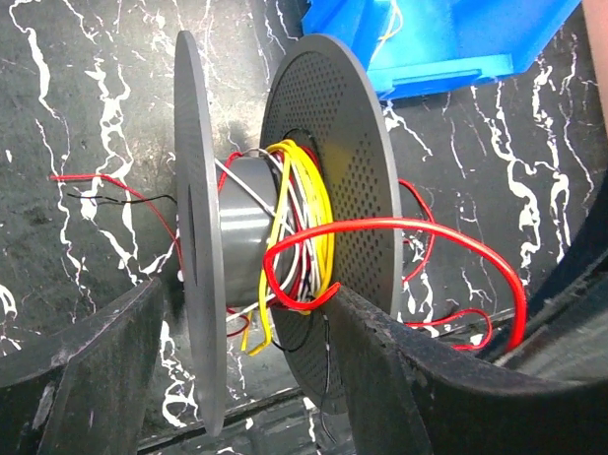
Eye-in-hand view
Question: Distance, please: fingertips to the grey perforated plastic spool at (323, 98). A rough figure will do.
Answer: 105 mm

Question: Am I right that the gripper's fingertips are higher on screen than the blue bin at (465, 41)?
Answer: no

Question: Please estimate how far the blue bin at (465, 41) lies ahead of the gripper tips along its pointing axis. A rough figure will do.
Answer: 274 mm

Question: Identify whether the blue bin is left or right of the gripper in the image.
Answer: right

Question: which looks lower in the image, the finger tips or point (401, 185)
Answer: the finger tips

